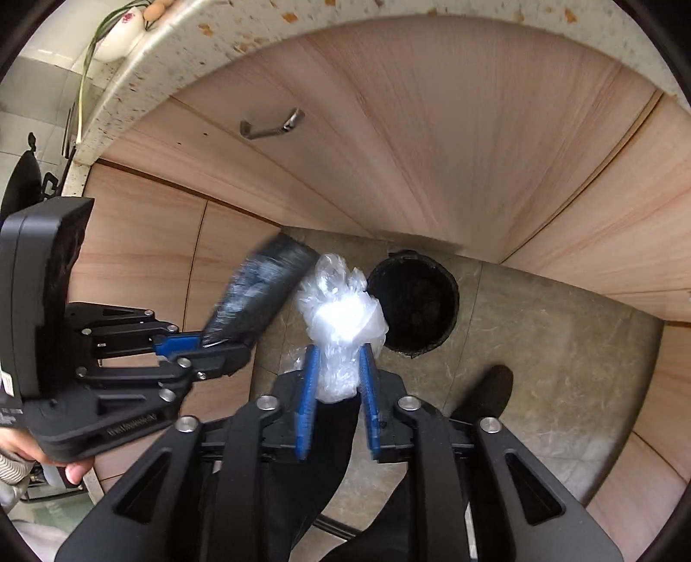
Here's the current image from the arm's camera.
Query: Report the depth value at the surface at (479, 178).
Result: Approximately 0.211m
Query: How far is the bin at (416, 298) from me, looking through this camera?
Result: Approximately 0.630m
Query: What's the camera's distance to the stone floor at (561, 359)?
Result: Approximately 0.539m
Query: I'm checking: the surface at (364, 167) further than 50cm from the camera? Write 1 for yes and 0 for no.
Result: 0
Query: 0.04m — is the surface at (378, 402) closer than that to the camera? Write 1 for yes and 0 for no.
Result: 0
